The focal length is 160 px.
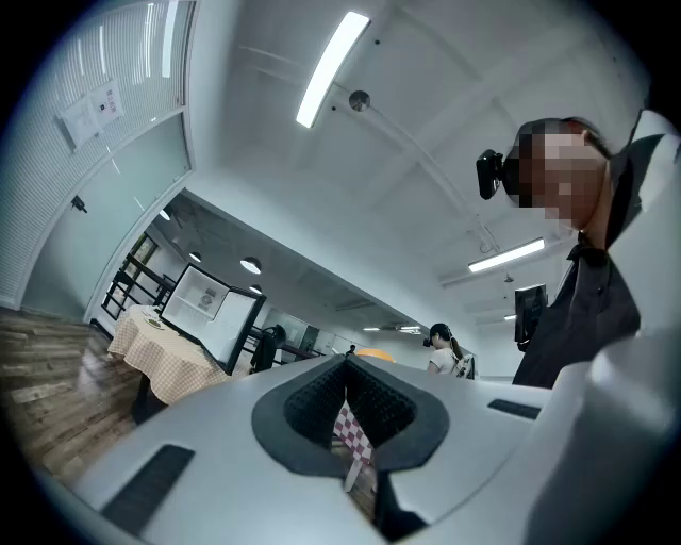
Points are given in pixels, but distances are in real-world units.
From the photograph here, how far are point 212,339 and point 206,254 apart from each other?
5440mm

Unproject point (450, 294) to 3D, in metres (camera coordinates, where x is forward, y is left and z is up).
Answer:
(3.837, -2.881, -0.525)

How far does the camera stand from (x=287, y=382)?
0.222 ft

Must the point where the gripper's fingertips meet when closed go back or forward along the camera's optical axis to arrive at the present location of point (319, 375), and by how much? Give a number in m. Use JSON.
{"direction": "back", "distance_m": 0.033}

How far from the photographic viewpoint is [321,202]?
2.698 metres

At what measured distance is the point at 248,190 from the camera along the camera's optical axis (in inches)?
83.30

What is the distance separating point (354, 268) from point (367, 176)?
161.7 centimetres

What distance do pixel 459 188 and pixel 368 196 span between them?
1564 millimetres

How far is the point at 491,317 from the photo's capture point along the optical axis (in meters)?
3.874

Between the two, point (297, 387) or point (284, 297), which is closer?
point (297, 387)

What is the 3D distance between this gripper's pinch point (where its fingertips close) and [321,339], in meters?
5.337

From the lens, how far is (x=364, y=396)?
0.081m

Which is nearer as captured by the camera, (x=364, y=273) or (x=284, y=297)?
(x=364, y=273)

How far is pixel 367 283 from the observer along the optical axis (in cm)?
268.6

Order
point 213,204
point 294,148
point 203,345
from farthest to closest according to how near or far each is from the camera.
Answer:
point 294,148 > point 213,204 > point 203,345

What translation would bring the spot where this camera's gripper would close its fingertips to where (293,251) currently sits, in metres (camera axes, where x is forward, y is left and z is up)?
(2.102, 0.719, 0.382)

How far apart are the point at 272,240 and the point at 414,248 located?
2.840m

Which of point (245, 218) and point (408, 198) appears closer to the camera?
point (245, 218)

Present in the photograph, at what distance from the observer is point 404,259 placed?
3317 mm

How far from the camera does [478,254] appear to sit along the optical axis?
2.766m

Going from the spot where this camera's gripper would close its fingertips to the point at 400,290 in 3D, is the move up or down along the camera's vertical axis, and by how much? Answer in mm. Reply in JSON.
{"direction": "down", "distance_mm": 248}

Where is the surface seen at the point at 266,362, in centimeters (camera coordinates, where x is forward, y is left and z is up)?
(103.3, 56.4, -64.7)

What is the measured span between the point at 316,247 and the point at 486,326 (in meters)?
5.629

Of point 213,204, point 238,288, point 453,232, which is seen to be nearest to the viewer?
point 238,288

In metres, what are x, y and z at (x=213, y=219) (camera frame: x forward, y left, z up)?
(3.418, 3.400, 1.444)

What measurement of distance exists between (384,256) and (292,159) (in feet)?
8.335

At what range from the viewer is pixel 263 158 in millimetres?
2338
